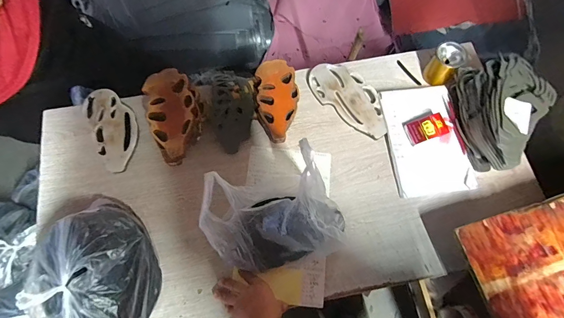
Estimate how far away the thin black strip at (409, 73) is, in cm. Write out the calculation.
Endpoints: (396, 60), (420, 85)
True size: about 9.4 cm
Size in pixels = sqrt((420 - 396)^2 + (85 - 60)^2) = 35 px
Focal length: about 310 px
Distance = focal length * true size / size in pixels = 310 * 9.4 / 35 = 83.3 cm
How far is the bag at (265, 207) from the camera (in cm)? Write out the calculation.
Endpoints: (202, 232), (326, 189)
True size: about 24.4 cm
Size in pixels = sqrt((326 - 202)^2 + (232 - 189)^2) = 131 px
Distance = focal length * true size / size in pixels = 310 * 24.4 / 131 = 57.7 cm
